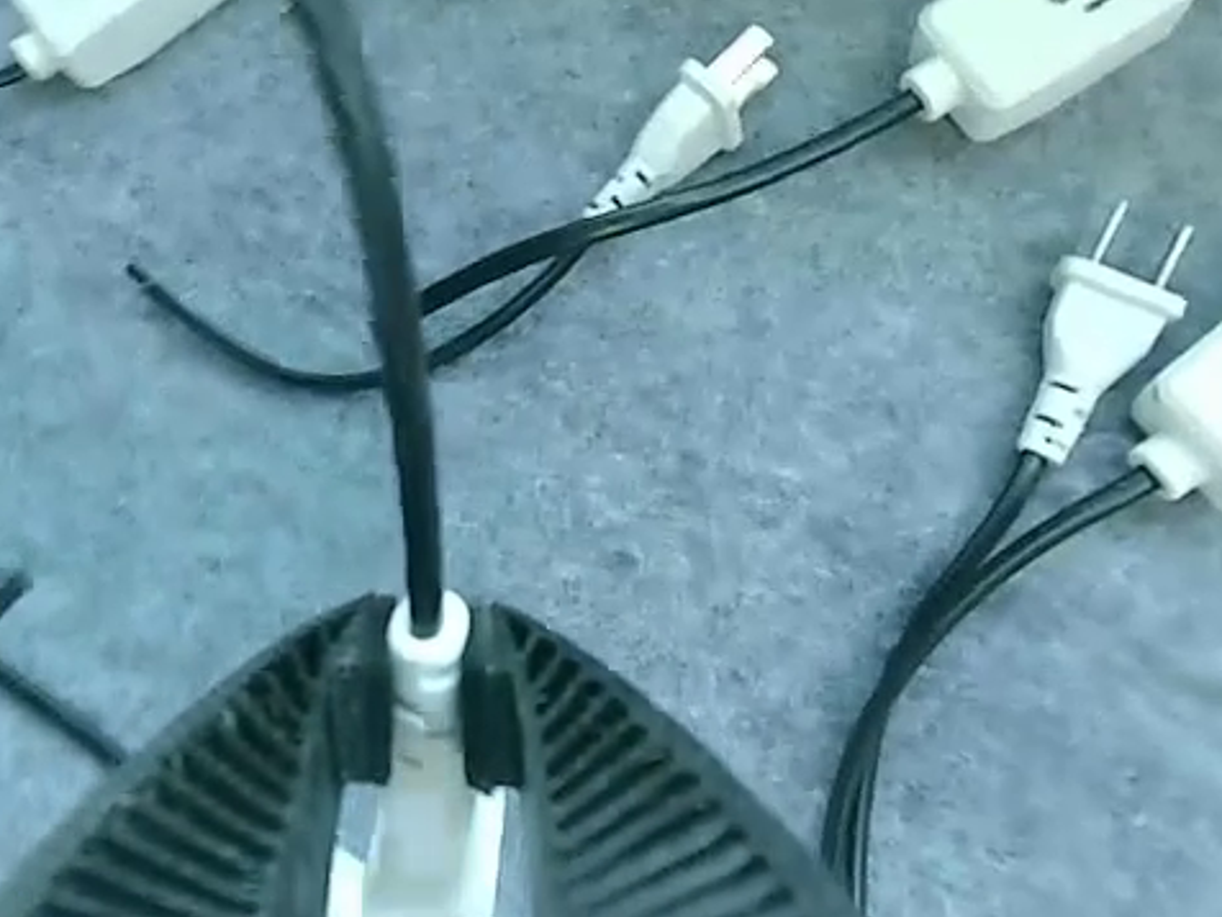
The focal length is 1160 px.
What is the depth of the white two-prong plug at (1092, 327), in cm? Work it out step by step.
Real size: about 2.0 cm
Edge pixels: (1052, 295), (1136, 363)
Size in pixels = sqrt((1136 - 1052)^2 + (363 - 295)^2) = 108 px
Depth = focal length * real size / size in pixels = 1160 * 2.0 / 108 = 21.5 cm
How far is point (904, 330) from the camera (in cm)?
24.1
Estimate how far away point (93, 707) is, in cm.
25.8
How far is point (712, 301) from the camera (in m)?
0.250
